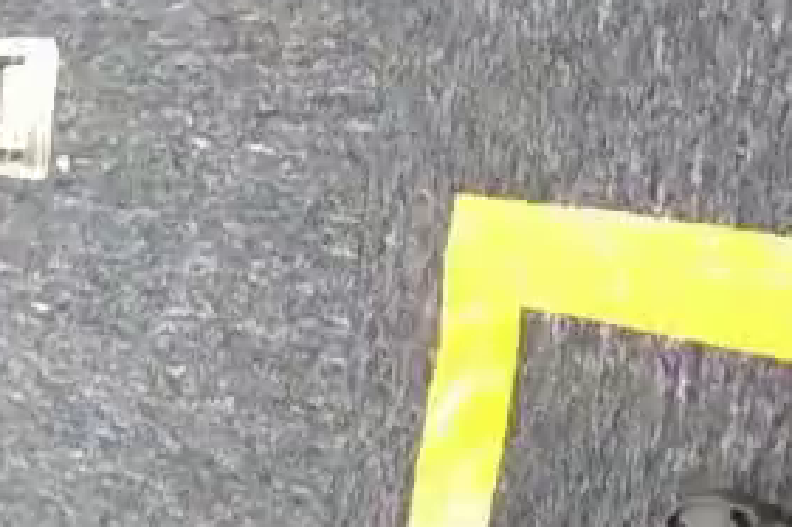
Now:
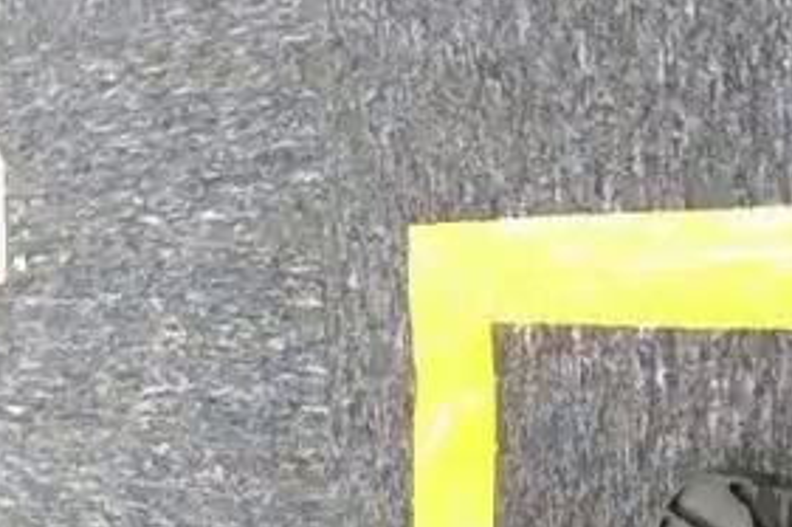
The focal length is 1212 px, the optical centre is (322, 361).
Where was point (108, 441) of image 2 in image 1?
[125, 353]
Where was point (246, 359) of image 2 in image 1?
[274, 298]
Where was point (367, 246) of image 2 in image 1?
[411, 207]
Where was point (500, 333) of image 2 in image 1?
[529, 318]
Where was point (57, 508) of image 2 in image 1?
[66, 411]
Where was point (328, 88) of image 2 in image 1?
[396, 42]
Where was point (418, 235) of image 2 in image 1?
[464, 205]
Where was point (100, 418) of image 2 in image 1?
[120, 330]
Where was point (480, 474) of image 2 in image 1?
[487, 453]
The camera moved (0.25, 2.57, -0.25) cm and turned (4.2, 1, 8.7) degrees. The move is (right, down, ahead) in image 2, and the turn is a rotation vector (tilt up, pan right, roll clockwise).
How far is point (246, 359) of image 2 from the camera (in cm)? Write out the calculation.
Match in image 1: (274, 298)
Lens distortion: small
Corrected for the turn = (274, 298) rotated by (-4.2, -1, -8.7) degrees = (251, 396)
Shift in y = 396 - 359 = 37 px
Pixels from centre = 396 - 361 = 35 px
Depth = (focal length · move down - pixels from centre · move ahead) / shift = (1212 · 2.57 - 35 · (-0.25)) / 37 = (3114.84 - (-8.75)) / 37 = 3123.59 / 37 = 84.4 cm
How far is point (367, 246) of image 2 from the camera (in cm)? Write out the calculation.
Match in image 1: (411, 207)
Lens distortion: small
Corrected for the turn = (411, 207) rotated by (-4.2, -1, -8.7) degrees = (372, 286)
Shift in y = 286 - 246 = 40 px
Pixels from centre = 286 - 361 = -75 px
Depth = (focal length · move down - pixels from centre · move ahead) / shift = (1212 · 2.57 - (-75) · (-0.25)) / 40 = (3114.84 - 18.75) / 40 = 3096.09 / 40 = 77.4 cm
